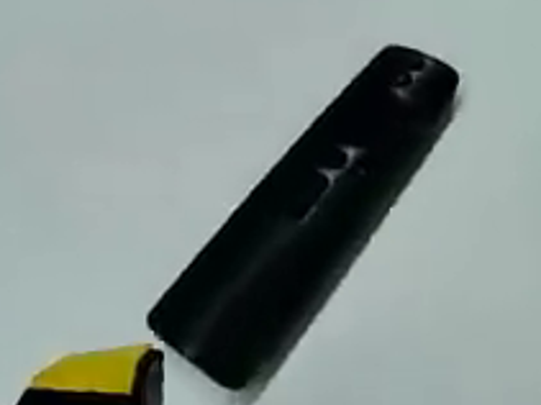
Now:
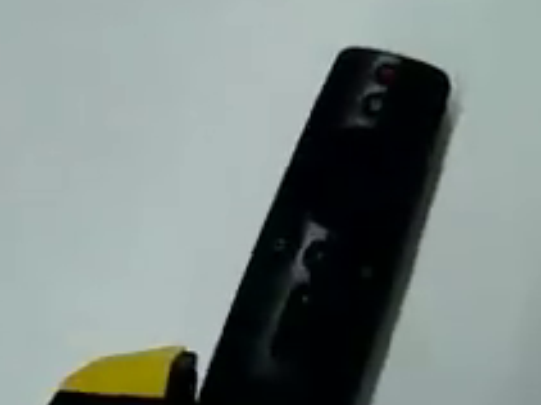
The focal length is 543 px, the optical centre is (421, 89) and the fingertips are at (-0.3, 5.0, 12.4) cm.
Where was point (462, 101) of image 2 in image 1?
[465, 97]
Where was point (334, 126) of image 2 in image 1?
[372, 92]
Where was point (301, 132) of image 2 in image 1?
[339, 93]
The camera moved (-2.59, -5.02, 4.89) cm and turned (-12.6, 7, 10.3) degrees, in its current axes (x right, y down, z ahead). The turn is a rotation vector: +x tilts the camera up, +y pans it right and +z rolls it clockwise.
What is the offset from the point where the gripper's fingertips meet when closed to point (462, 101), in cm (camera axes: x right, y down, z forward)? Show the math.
Match in image 1: (465, 97)
Lens distortion: small
Without the rotation = (465, 97) rotated by (12.6, -7, -10.3) degrees = (389, -26)
Shift in y = -26 − 101 = -127 px
Pixels from centre = -26 − 89 = -115 px
Depth = (focal length × move down − pixels from centre × move ahead) / shift = (543 × (-5.02) − (-115) × 4.89) / (-127) = (-2725.86 − (-562.35)) / (-127) = -2163.51 / (-127) = 17.0 cm
Right of the camera = (x − centre x) × depth / focal length = (462 − 421) × 17.0 / 543 = 1.3 cm
Down from the camera = (y − centre y) × depth / focal length = (101 − 89) × 17.0 / 543 = 0.4 cm
Offset = (right, down, depth) − fingertips = (1.3, 0.4, 17.0) − (-0.3, 5.0, 12.4) = (1.6, -4.6, 4.6) cm
Between the fingers? no
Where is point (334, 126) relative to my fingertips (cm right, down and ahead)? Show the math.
Match in image 1: (372, 92)
Lens distortion: small
Without the rotation = (372, 92) rotated by (12.6, -7, -10.3) degrees = (293, -14)
Shift in y = -14 − 126 = -140 px
Pixels from centre = -14 − 89 = -103 px
Depth = (focal length × move down − pixels from centre × move ahead) / shift = (543 × (-5.02) − (-103) × 4.89) / (-140) = (-2725.86 − (-503.67)) / (-140) = -2222.19 / (-140) = 15.9 cm
Right of the camera = (x − centre x) × depth / focal length = (334 − 421) × 15.9 / 543 = -2.5 cm
Down from the camera = (y − centre y) × depth / focal length = (126 − 89) × 15.9 / 543 = 1.1 cm
Offset = (right, down, depth) − fingertips = (-2.5, 1.1, 15.9) − (-0.3, 5.0, 12.4) = (-2.2, -3.9, 3.5) cm
Between the fingers? no
